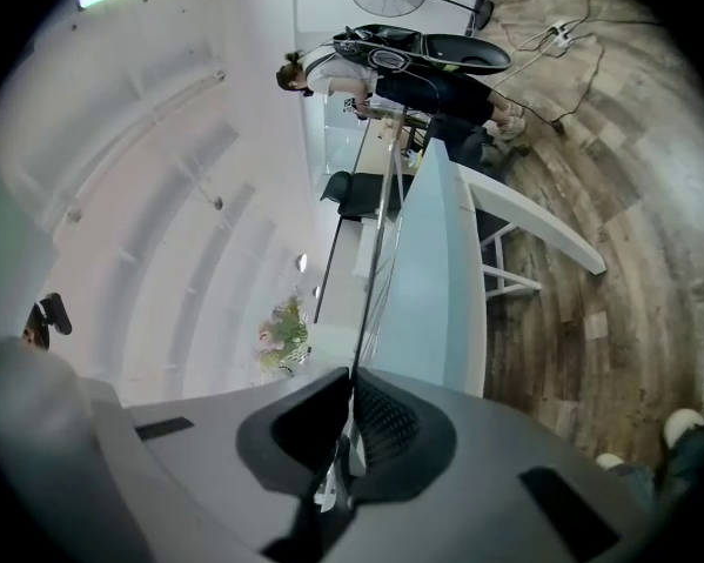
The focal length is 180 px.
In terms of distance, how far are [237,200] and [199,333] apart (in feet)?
8.999

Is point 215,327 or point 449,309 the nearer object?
point 449,309

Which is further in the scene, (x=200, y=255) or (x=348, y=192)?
(x=200, y=255)

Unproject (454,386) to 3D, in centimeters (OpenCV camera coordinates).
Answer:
(8.6, 8.8, 12.4)

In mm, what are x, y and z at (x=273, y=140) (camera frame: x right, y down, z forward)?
(-1413, -2523, 2552)

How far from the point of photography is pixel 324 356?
42.8cm

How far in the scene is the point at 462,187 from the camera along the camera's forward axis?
24.3 cm

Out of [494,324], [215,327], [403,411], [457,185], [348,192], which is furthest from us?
[215,327]

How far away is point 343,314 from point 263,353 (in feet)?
2.069

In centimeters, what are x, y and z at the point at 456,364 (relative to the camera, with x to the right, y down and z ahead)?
(9.1, 7.2, 13.2)

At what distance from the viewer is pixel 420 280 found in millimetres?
223

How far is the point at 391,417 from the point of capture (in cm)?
7.1

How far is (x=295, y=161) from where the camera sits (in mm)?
2952

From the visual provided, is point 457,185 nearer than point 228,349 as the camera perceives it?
Yes

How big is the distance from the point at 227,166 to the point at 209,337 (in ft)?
10.893

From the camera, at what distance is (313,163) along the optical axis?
341.9 centimetres

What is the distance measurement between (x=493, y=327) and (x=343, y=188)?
119.9 centimetres

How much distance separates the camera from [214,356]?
3.013 metres

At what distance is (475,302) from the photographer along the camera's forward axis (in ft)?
0.571

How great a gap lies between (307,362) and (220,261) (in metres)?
3.709

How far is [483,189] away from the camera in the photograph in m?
0.251

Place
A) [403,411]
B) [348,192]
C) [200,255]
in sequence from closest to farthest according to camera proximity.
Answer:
[403,411] → [348,192] → [200,255]

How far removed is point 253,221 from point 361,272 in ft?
13.038
